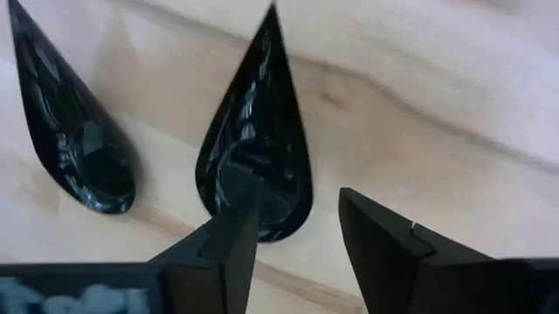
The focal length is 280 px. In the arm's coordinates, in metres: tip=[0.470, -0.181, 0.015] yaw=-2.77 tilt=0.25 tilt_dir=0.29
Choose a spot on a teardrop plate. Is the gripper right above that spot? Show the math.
Teardrop plate: at (256, 149)
Going straight down, the gripper lands at: (307, 197)
Error right in the image ≈ -0.019 m
Error up in the image ≈ 0.021 m
Image right, in the arm's axes = (cos(yaw), sin(yaw)) = (cos(-2.77), sin(-2.77)) = (-0.932, -0.363)
Image up, in the arm's axes = (-sin(yaw), cos(yaw)) = (0.363, -0.932)
Move = error right × image right + error up × image up = -0.019 × (-0.932, -0.363) + 0.021 × (0.363, -0.932) = (0.025, -0.013) m
Goal = tip + move = (0.470, -0.181) + (0.025, -0.013) = (0.495, -0.194) m
Distance to move = √(0.025² + (-0.013)²) = 0.028 m
Lined up (within 0.02 m)? 0.028 ≥ 0.02, so no
